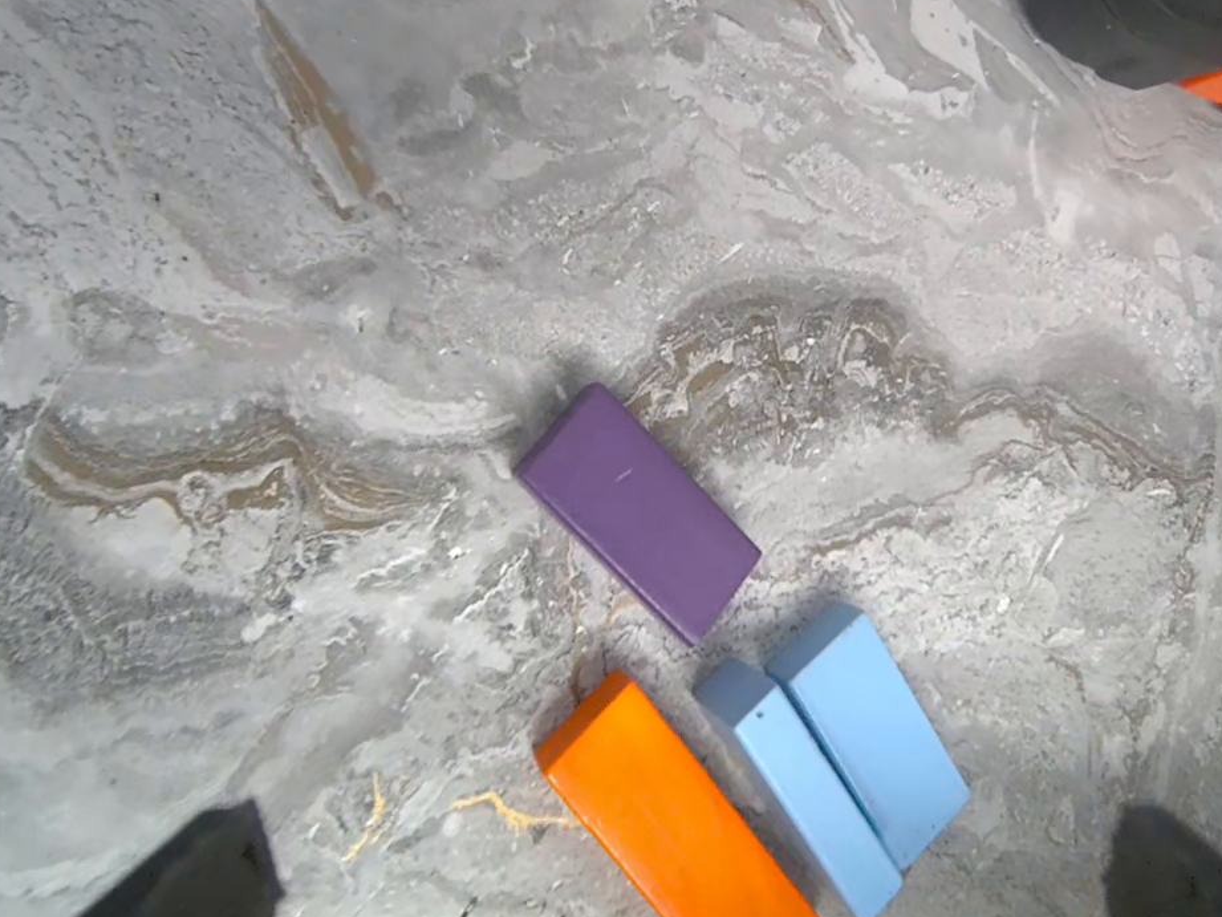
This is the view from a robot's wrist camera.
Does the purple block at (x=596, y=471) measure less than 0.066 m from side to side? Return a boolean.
True

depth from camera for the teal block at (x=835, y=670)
23.2 cm

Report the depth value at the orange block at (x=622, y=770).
21.1 cm

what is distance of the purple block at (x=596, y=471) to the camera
21.4 cm

